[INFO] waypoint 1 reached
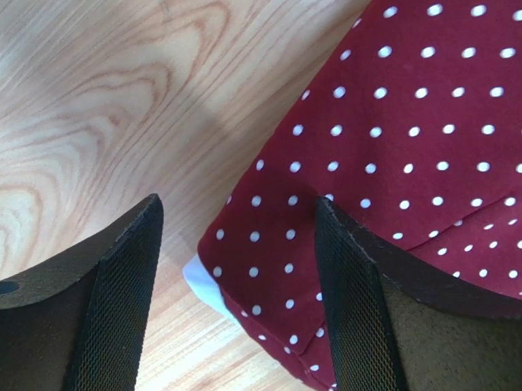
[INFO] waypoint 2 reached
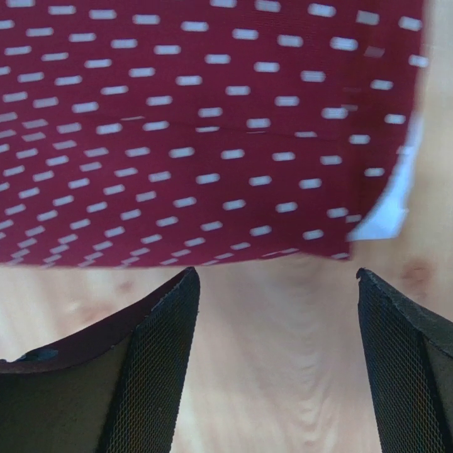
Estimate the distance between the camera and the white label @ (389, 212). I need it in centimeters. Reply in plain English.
Roughly 15.7 centimetres.
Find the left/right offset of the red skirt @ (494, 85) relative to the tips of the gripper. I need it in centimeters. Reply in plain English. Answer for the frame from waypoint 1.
About 8.9 centimetres to the right, I think.
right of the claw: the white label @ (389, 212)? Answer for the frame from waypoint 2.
yep
